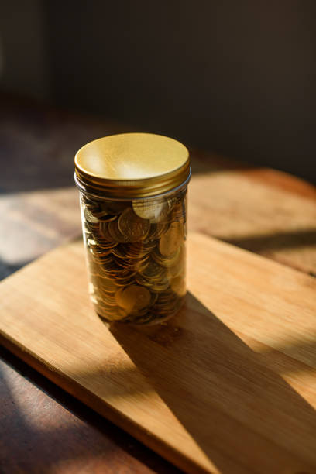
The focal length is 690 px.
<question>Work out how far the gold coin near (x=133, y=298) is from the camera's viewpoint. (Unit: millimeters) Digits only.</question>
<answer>436</answer>
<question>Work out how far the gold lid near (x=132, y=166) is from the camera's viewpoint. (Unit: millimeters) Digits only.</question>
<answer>405</answer>
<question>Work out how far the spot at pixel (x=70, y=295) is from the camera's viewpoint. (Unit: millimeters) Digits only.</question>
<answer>482</answer>
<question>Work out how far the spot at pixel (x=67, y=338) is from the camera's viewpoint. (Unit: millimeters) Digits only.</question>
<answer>445</answer>
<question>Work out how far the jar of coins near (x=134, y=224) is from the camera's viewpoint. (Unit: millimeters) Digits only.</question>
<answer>406</answer>
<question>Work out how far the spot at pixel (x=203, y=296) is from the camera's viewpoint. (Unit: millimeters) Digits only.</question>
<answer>477</answer>
